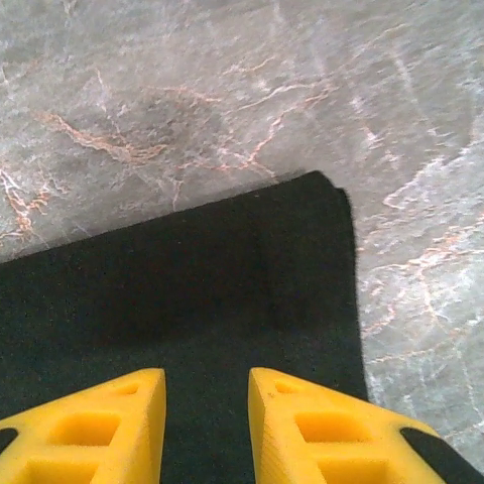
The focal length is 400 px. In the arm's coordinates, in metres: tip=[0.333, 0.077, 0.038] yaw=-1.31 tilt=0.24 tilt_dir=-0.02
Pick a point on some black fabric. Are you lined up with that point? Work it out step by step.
Black fabric: at (213, 291)
Where the gripper would land: (203, 344)
Gap right in the picture ≈ 0.002 m
Gap up in the picture ≈ 0.017 m
Picture right, in the arm's axes = (cos(yaw), sin(yaw)) = (cos(-1.31), sin(-1.31)) = (0.258, -0.966)
Picture up, in the arm's axes = (-sin(yaw), cos(yaw)) = (0.966, 0.258)
Move = gap right × picture right + gap up × picture up = 0.002 × (0.258, -0.966) + 0.017 × (0.966, 0.258) = (0.017, 0.002) m
New position = tip + move = (0.333, 0.077) + (0.017, 0.002) = (0.350, 0.079) m
Distance to move = √(0.017² + 0.002²) = 0.017 m
Lined up (within 0.02 m)? 0.017 < 0.02, so yes
